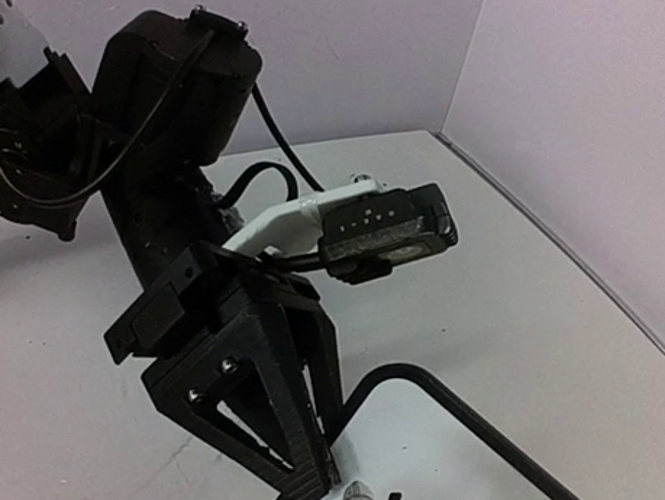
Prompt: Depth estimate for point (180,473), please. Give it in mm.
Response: About 325 millimeters.

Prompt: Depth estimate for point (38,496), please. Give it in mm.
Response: About 285 millimeters.

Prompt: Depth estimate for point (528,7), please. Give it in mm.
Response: About 616 millimeters.

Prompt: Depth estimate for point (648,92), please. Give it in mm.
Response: About 492 millimeters.

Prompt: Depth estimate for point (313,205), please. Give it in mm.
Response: About 204 millimeters.

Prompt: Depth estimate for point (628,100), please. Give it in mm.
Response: About 520 millimeters.

